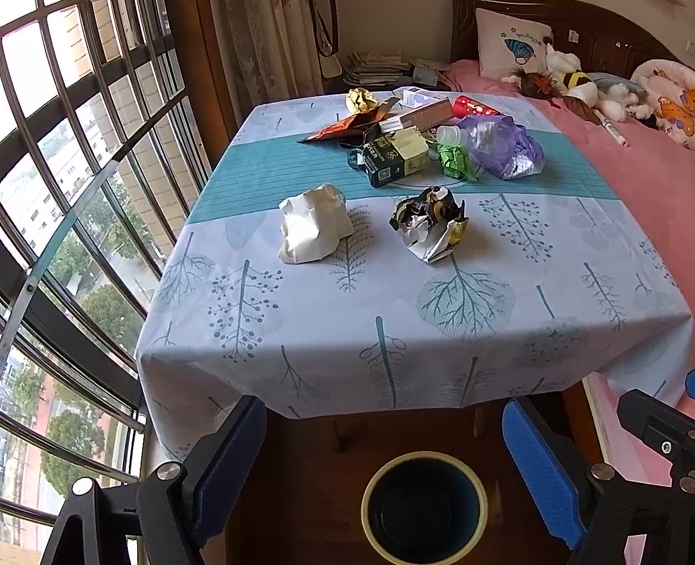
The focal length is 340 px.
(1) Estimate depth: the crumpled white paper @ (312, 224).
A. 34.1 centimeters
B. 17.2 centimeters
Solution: A
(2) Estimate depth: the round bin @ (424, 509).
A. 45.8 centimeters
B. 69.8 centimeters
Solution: B
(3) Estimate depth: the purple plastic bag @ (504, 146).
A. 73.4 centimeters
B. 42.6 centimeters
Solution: B
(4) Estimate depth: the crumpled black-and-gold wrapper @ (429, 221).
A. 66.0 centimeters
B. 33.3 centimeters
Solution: B
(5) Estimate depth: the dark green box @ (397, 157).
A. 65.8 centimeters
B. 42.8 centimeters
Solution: B
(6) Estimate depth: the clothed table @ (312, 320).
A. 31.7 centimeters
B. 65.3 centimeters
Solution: A
